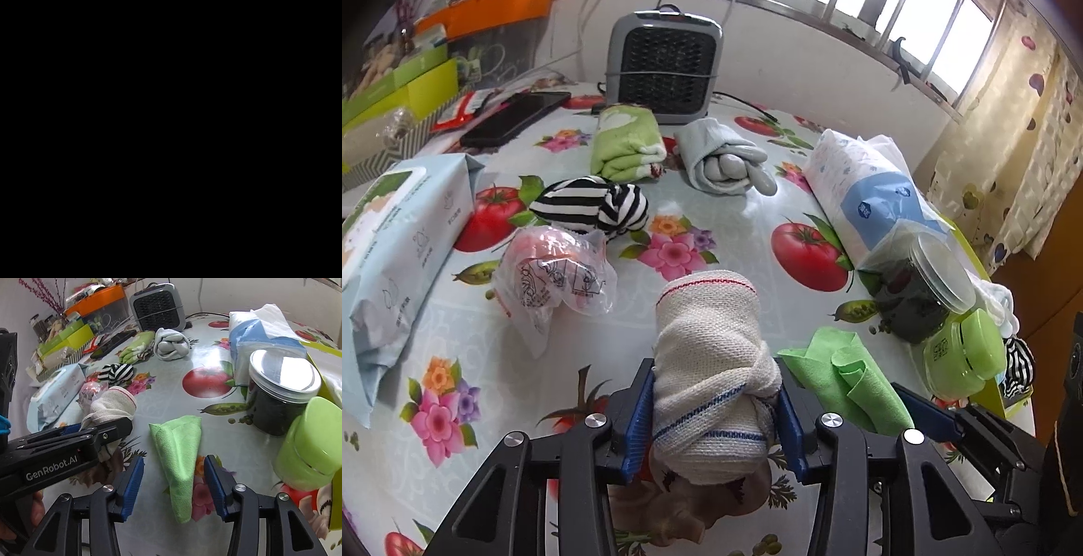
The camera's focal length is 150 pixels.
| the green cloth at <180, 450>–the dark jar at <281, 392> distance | 91 millimeters |
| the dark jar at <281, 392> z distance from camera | 88 millimeters |
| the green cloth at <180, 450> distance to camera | 123 millimeters |
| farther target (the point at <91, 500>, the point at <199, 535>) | the point at <199, 535> |
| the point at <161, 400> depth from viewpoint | 192 millimeters |
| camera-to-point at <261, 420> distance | 126 millimeters |
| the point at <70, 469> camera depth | 67 millimeters |
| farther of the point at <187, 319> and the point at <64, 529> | the point at <187, 319> |
